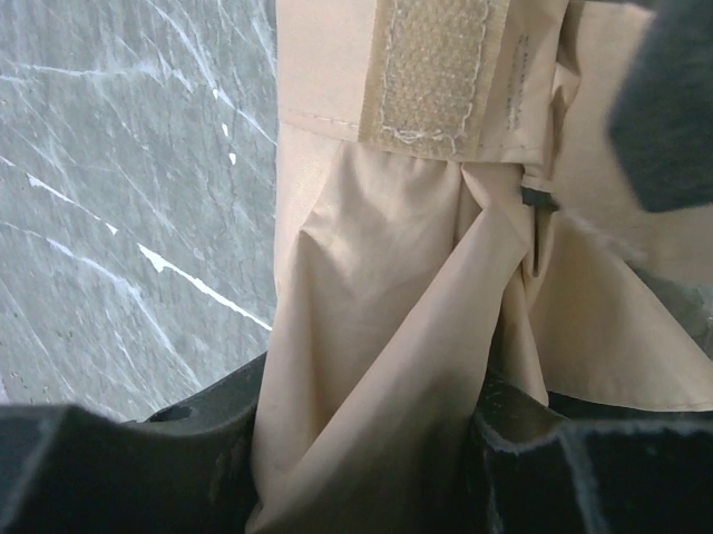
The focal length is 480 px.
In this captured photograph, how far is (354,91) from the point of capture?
7.7 cm

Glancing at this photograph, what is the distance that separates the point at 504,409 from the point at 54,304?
14.75 inches

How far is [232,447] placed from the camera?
0.067 m

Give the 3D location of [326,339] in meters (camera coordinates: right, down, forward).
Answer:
(-0.005, 0.012, 0.082)

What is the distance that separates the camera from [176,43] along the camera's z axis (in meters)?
0.190

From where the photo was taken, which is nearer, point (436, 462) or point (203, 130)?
point (436, 462)

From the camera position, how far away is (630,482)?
0.101 feet

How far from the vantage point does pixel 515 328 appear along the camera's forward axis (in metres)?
0.098

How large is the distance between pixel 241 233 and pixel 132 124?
0.077 m

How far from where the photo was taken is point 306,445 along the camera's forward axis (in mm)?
72

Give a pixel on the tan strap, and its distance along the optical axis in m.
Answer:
(432,67), 0.073 m

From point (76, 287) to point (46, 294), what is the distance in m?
0.056

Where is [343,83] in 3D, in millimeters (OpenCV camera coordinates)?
(-2, -29, 78)

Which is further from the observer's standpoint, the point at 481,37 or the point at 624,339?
the point at 624,339

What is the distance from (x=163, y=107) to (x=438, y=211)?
6.68 inches

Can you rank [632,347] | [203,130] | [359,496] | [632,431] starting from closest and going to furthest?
[632,431] → [359,496] → [632,347] → [203,130]

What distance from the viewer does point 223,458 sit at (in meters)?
0.064

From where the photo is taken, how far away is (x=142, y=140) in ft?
0.743
